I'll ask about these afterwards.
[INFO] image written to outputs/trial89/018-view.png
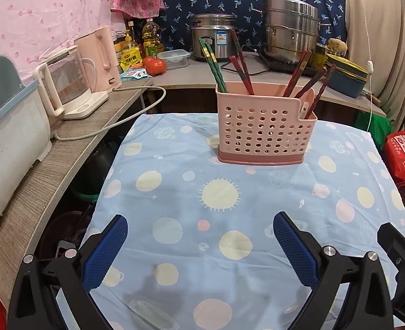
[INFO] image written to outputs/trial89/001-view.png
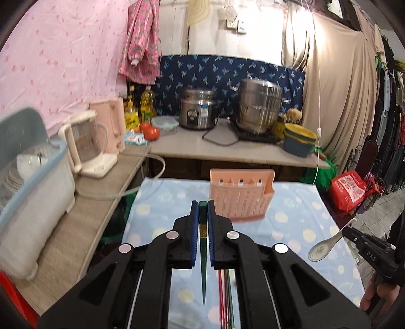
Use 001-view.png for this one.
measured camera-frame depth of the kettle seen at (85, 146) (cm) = 43.4
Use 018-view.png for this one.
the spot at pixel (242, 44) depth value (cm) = 94.3
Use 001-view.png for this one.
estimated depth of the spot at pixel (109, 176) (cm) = 48.0
